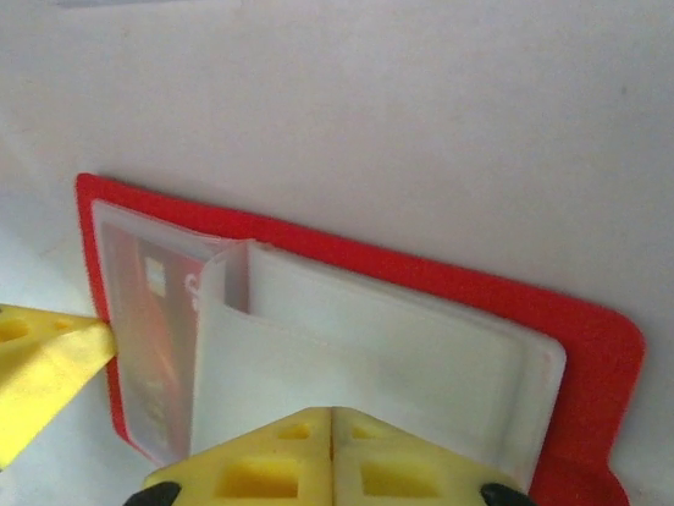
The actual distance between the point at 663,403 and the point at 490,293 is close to 3.4 cm.
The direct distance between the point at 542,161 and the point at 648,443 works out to 5.3 cm.
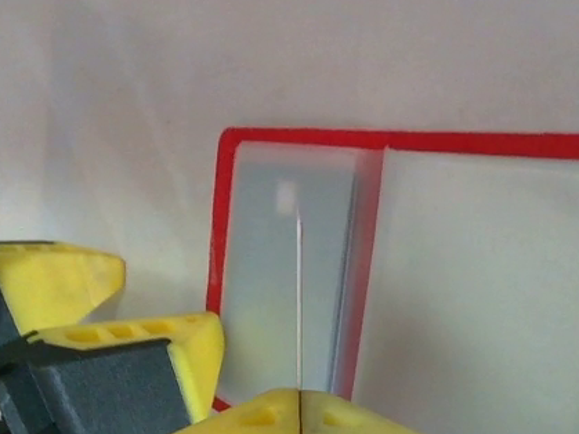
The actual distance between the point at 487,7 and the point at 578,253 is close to 6.7 cm.
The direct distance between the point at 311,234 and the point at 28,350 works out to 9.0 cm.
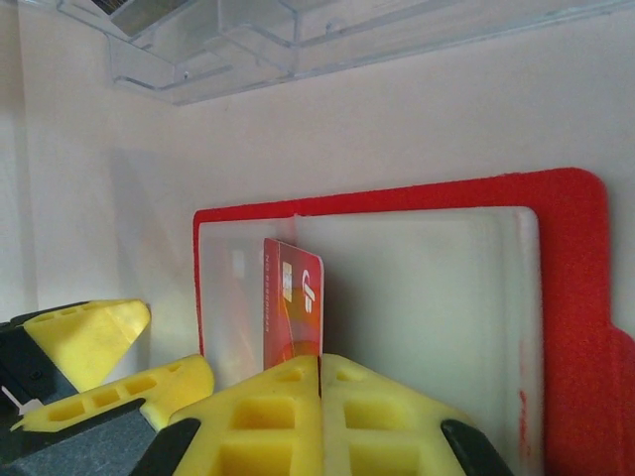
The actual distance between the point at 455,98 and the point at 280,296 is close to 7.9 cm.
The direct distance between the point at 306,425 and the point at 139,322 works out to 20.4 cm.
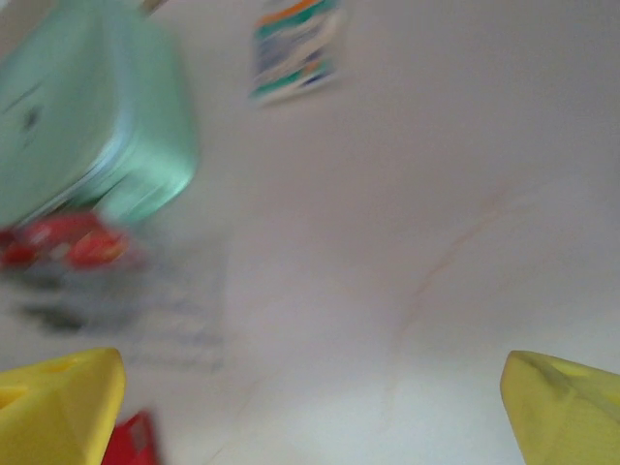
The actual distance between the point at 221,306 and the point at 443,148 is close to 21.1 cm.
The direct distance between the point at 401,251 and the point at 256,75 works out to 21.3 cm.
